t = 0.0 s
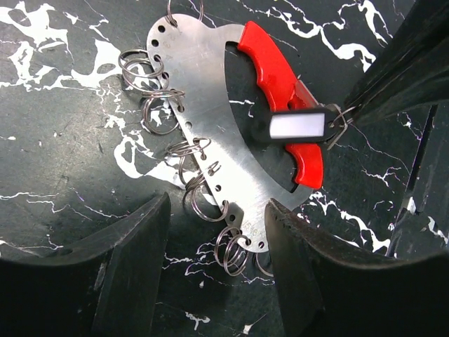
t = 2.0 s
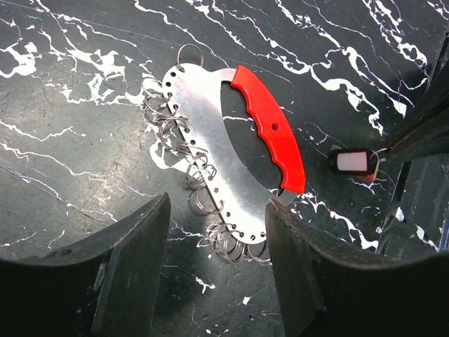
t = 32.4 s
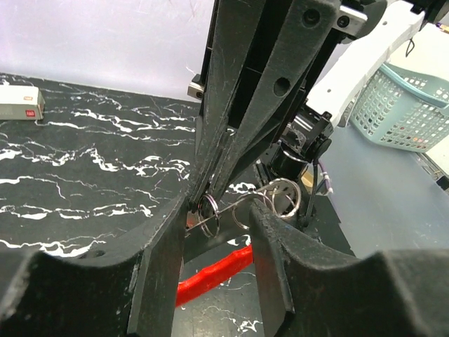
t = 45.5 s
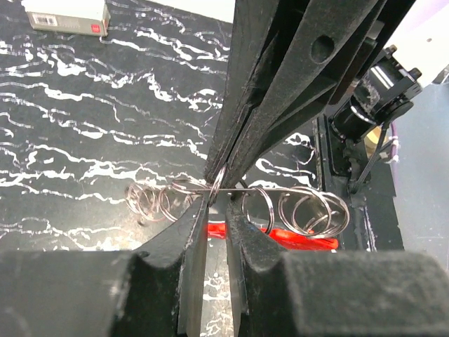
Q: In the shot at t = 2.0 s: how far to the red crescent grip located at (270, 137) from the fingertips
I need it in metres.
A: 0.100
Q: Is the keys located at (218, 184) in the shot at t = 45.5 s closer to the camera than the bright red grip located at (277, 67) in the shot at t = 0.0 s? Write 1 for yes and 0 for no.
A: 1
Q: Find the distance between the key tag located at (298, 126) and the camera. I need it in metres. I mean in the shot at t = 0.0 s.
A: 0.150
